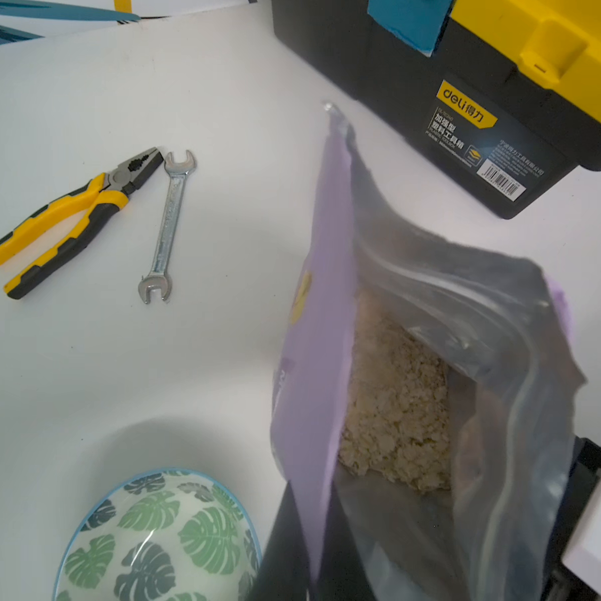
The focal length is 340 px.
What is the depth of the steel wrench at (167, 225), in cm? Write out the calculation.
True size ≈ 12.6 cm
Opposite edges: (154, 291), (180, 162)
Apparent size = sqrt((180 - 154)^2 + (291 - 162)^2) = 132 px
Distance from the camera = focal length * true size / apparent size = 340 * 12.6 / 132 = 32.5 cm
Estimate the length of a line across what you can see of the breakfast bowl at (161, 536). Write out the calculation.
True size ≈ 11.1 cm
Opposite edges: (73, 534), (256, 534)
Apparent size = 256 - 73 = 183 px
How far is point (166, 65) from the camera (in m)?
0.38
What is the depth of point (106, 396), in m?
0.28
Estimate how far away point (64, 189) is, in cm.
32.8
